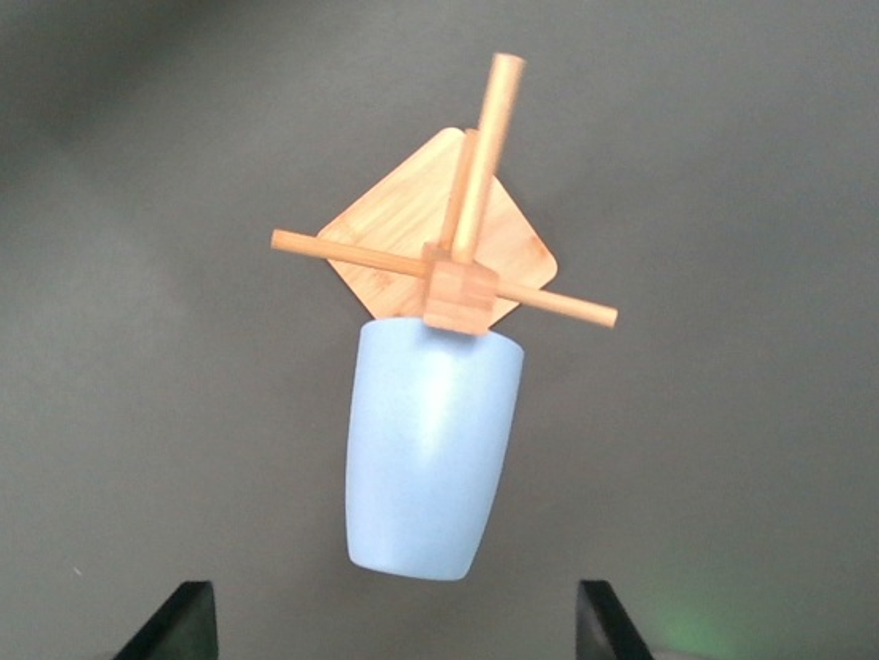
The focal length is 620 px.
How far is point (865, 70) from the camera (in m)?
0.525
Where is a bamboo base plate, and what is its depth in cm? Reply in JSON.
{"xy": [397, 216], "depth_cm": 53.9}
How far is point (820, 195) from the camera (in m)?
0.548
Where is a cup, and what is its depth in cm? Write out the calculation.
Location: (437, 391)
Edges: (348, 436), (502, 462)
Apparent span = √((502 − 348)² + (462 − 436)²) = 156 px
Real span ≈ 6.9 cm
Distance = focal length × real span ÷ apparent span = 620 × 6.9 ÷ 156 = 27.4 cm
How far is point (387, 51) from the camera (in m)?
0.517
